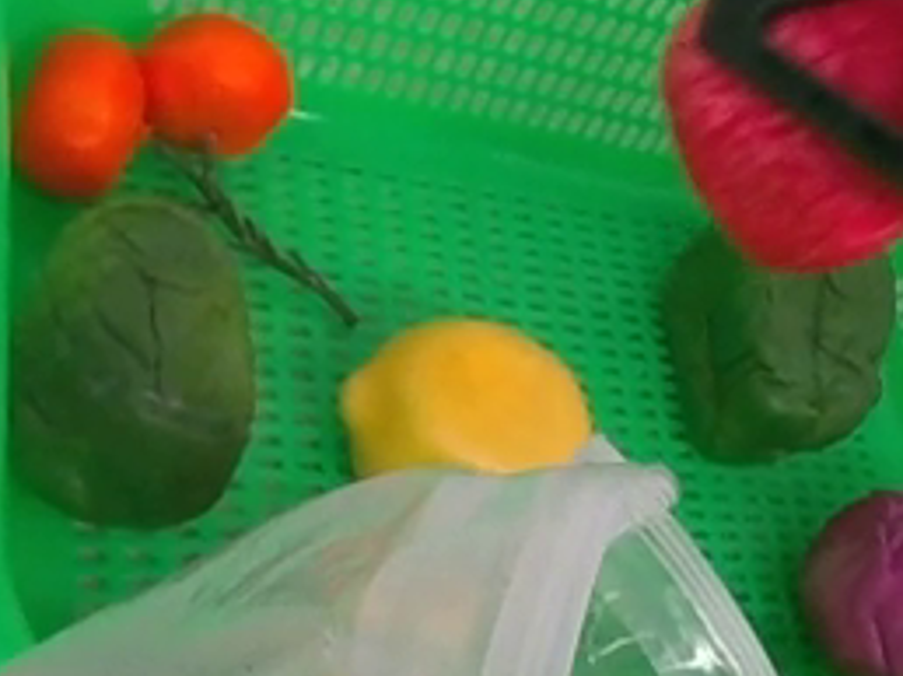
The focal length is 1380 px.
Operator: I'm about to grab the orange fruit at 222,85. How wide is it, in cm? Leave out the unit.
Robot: 3.7
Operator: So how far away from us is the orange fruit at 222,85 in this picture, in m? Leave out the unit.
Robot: 0.353
